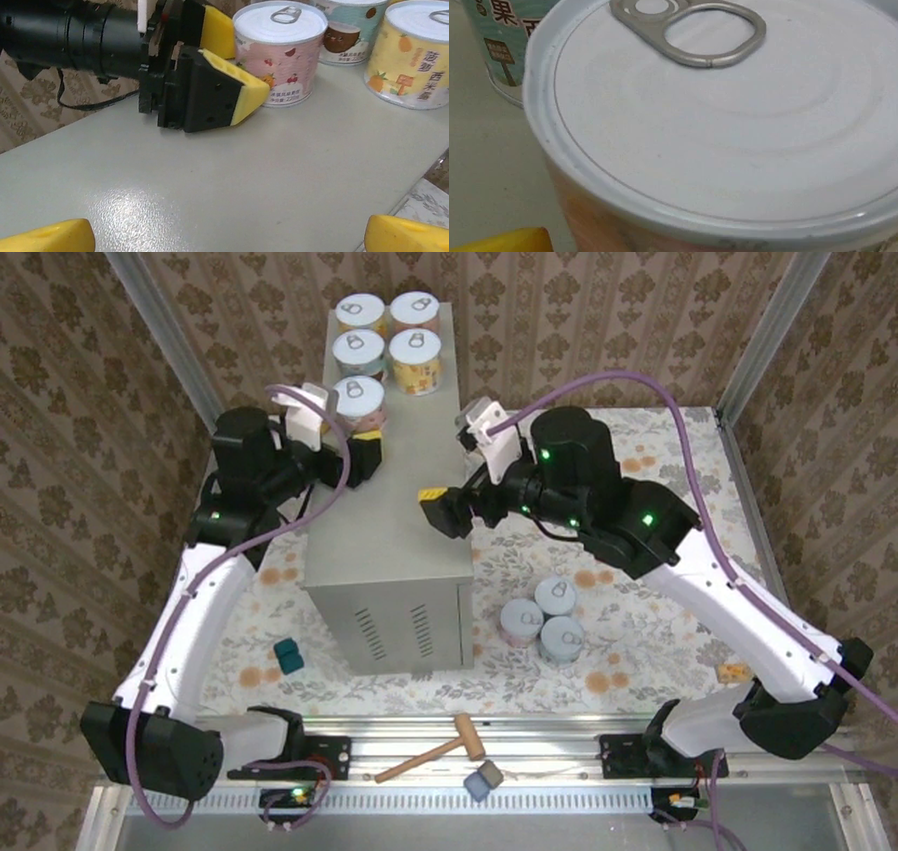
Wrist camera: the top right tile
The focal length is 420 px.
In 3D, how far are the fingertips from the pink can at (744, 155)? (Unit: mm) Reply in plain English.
Roughly 42 mm.
